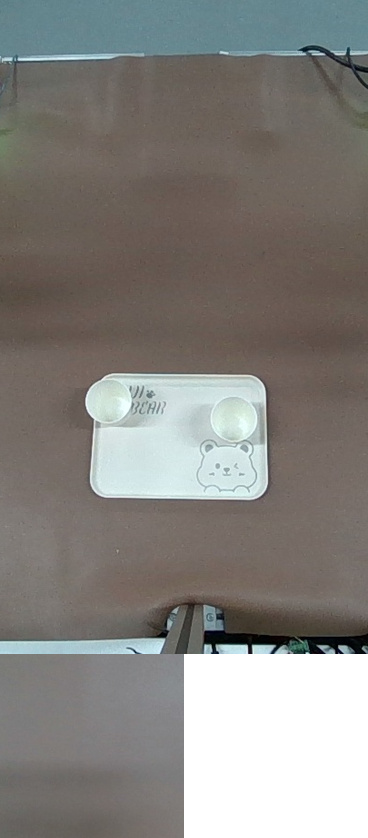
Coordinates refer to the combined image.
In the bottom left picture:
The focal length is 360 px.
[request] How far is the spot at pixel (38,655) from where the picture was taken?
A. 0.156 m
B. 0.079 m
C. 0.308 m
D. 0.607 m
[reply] D
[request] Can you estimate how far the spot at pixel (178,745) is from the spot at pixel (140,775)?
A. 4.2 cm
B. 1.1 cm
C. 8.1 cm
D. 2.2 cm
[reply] C
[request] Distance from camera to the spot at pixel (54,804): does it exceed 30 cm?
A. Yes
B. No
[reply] A
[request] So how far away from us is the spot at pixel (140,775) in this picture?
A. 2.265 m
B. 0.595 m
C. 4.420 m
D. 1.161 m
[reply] B
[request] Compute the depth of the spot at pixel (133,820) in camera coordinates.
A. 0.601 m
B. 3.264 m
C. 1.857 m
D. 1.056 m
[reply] A
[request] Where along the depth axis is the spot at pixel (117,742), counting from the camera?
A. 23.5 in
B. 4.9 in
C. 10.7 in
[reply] A
